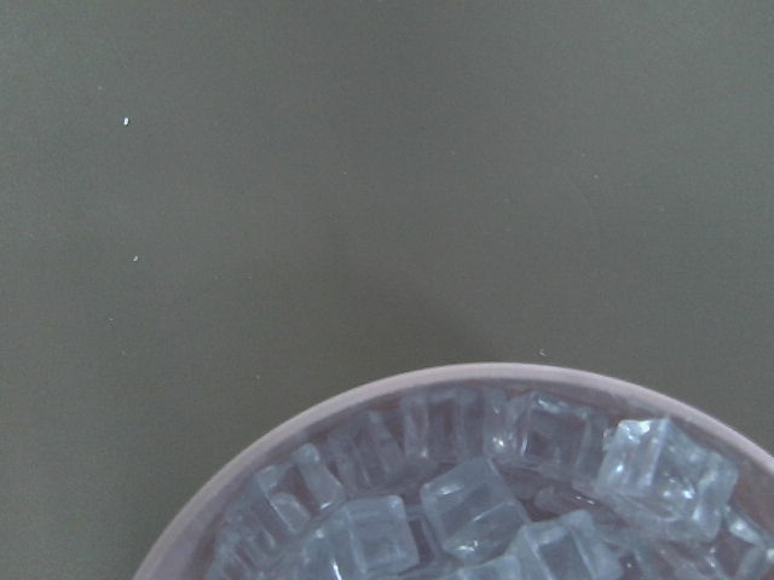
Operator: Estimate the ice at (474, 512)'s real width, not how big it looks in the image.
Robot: About 2.4 centimetres across.
